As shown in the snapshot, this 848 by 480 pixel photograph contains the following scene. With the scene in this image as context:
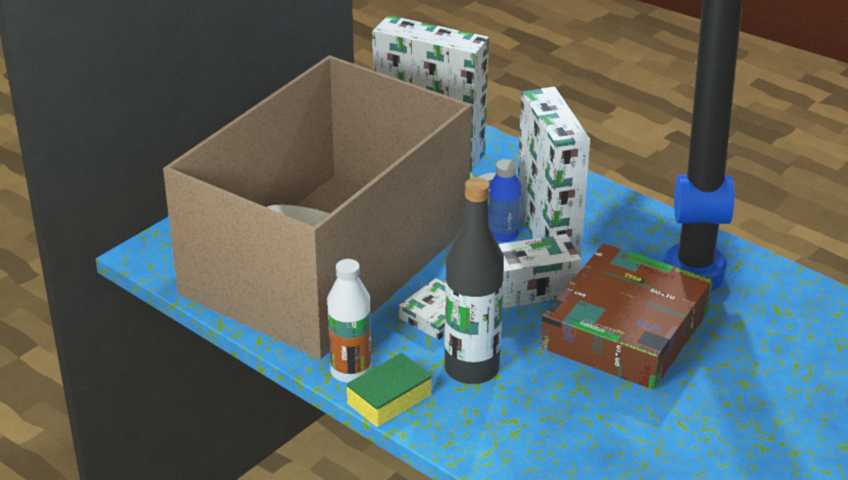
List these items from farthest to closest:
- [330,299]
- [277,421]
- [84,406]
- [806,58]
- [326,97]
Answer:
1. [806,58]
2. [277,421]
3. [84,406]
4. [326,97]
5. [330,299]

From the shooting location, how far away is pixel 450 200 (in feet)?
7.513

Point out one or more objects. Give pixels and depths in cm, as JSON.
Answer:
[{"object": "bottle", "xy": [504, 202], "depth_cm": 230.0}]

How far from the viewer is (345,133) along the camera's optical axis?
2.418 m

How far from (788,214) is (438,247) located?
67.19 inches

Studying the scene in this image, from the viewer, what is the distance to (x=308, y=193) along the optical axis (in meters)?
2.434

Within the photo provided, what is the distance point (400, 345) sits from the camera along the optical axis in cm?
214.4

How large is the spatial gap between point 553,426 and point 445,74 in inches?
25.98

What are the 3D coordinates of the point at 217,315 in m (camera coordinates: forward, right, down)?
(2.196, -0.295, 0.108)

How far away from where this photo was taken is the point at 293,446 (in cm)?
310.8

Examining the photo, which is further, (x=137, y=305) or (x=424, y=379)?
(x=137, y=305)

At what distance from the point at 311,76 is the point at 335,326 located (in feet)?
1.548

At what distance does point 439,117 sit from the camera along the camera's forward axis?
2286 millimetres

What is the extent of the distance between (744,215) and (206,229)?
197.6 centimetres

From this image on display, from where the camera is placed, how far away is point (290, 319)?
2.112m

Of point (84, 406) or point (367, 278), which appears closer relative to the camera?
point (367, 278)

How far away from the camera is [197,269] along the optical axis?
2177 mm

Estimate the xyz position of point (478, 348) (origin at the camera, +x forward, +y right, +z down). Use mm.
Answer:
(2042, 72, 144)
